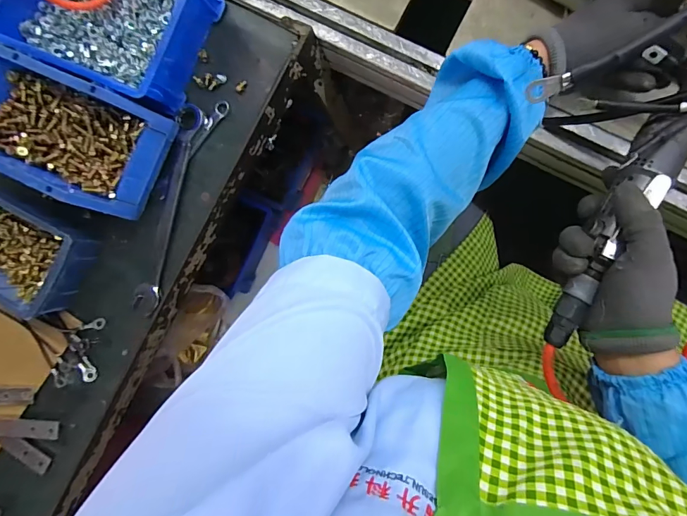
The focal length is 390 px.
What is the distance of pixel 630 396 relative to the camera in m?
0.286

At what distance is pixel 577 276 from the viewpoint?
305mm

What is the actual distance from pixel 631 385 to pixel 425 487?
0.659ft

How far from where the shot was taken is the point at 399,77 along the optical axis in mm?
418

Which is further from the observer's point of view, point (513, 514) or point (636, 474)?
point (636, 474)

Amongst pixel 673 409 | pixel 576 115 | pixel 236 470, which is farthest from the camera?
pixel 576 115

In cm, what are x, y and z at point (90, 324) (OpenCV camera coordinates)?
(-27.8, 7.1, 47.3)

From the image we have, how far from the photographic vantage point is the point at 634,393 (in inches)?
11.19

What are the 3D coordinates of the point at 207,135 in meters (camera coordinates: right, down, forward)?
(-0.149, -0.138, 0.442)

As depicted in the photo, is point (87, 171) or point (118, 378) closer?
point (87, 171)

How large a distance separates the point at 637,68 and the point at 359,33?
28.2 cm

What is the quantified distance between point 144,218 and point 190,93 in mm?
147

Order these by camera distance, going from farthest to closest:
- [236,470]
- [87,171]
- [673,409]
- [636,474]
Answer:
[87,171] > [673,409] > [636,474] > [236,470]

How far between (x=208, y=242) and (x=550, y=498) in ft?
1.287

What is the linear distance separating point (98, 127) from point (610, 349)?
526 millimetres

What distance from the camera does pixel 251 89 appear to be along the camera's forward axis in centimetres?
43.3

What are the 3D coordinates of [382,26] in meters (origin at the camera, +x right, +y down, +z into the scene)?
(0.044, -0.260, 0.415)

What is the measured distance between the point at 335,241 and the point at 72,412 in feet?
1.346

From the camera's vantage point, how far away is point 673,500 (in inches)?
8.05

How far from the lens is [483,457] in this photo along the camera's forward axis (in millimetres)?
217

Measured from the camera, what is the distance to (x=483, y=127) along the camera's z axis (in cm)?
29.2

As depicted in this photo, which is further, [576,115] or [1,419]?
[1,419]

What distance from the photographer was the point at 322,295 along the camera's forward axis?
0.232 metres
